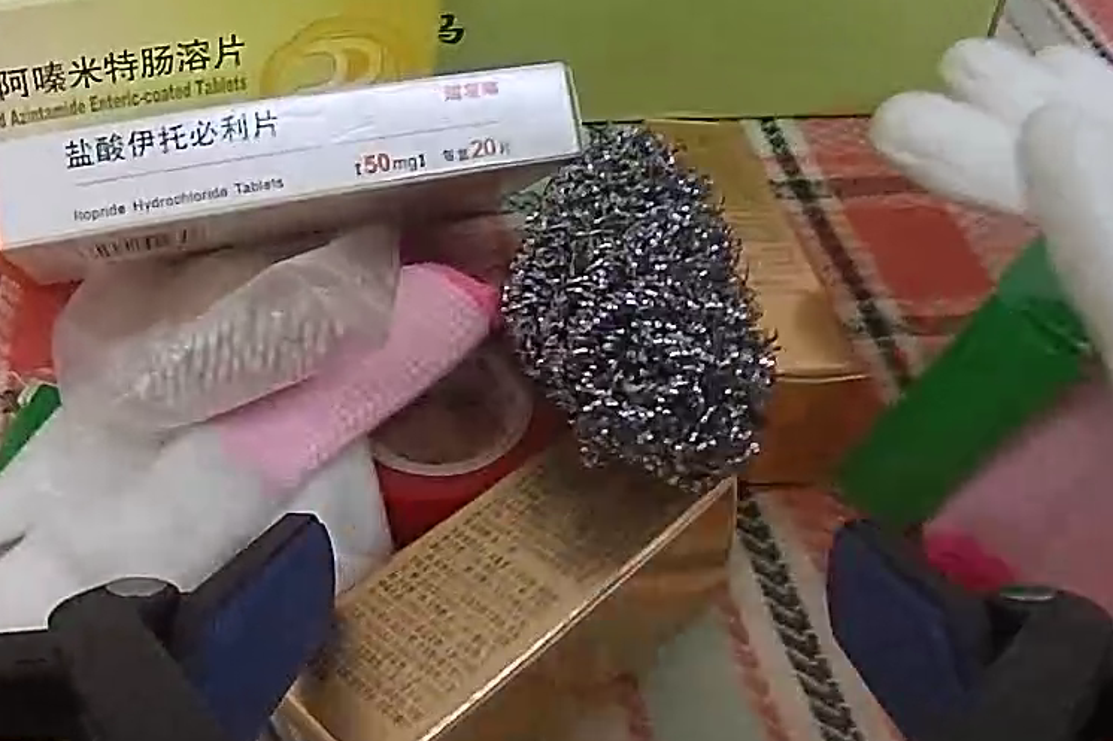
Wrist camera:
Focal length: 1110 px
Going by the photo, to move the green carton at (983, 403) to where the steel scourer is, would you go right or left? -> Left.
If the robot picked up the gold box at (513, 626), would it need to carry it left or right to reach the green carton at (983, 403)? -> Right.
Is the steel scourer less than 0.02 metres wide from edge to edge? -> No.
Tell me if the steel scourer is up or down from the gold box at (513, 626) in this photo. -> Up.
